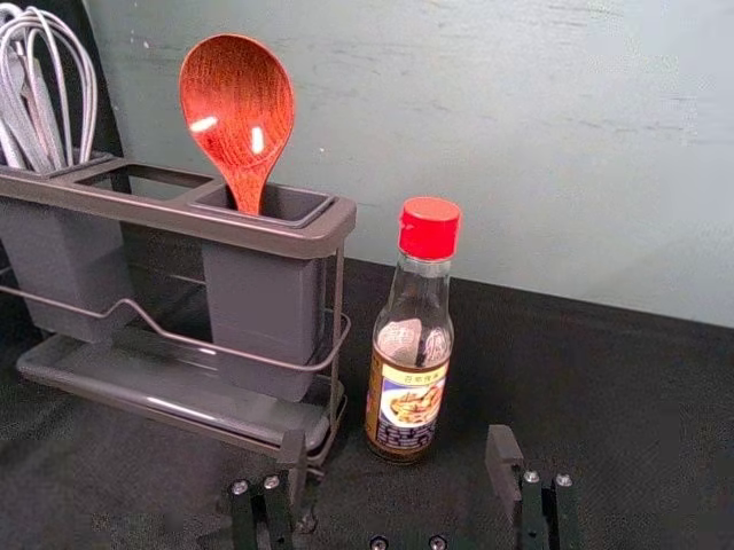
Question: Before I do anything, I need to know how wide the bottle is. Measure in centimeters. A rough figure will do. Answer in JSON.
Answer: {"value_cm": 4}

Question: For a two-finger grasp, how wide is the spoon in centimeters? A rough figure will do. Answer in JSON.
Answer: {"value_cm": 6}

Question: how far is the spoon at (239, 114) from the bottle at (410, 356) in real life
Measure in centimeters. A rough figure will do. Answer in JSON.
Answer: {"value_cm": 16}

